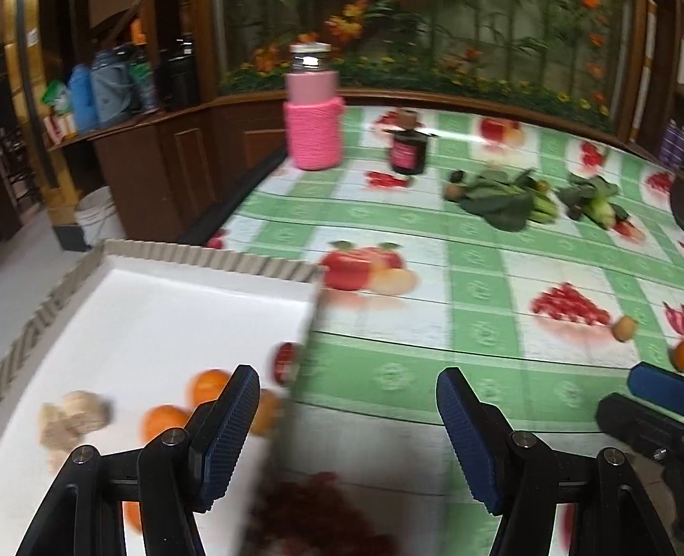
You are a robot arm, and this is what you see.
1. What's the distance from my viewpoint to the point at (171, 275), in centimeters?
26.6
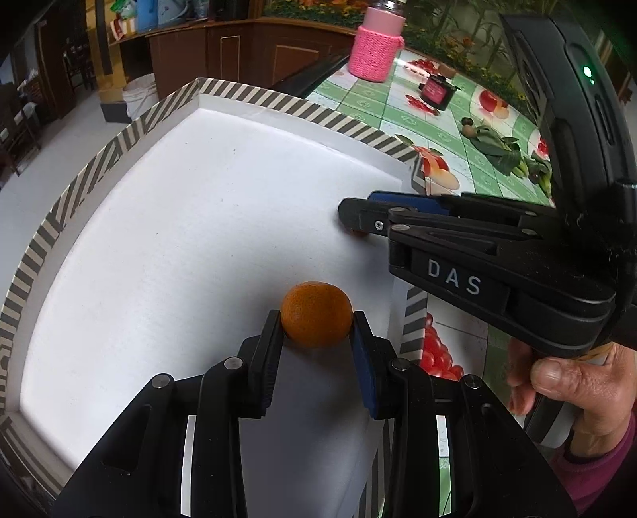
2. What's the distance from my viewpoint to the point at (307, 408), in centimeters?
11.2
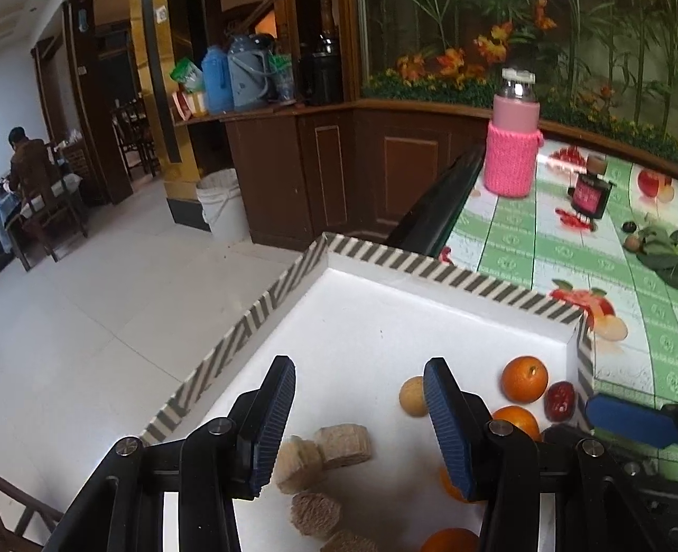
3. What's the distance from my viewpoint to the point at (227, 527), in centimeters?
4.6
